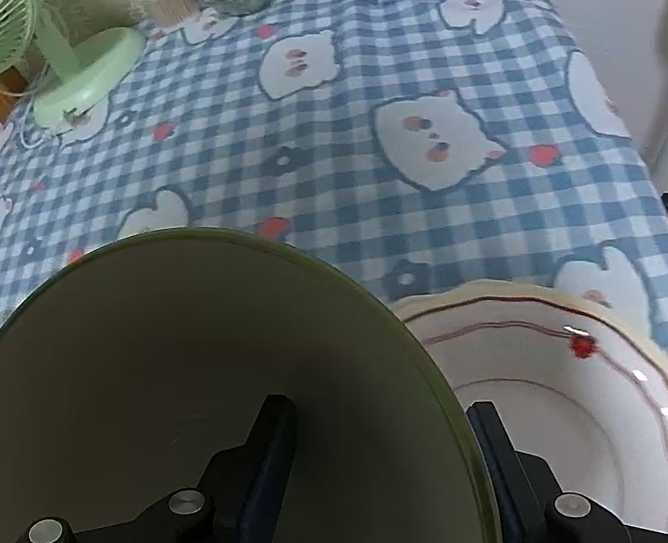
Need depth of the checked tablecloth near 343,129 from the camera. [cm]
35.9 cm

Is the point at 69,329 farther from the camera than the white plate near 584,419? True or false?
false

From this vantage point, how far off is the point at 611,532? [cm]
6.0 cm

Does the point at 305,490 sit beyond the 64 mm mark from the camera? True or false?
true

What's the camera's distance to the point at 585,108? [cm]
31.4 cm

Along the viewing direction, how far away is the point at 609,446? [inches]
7.2 in

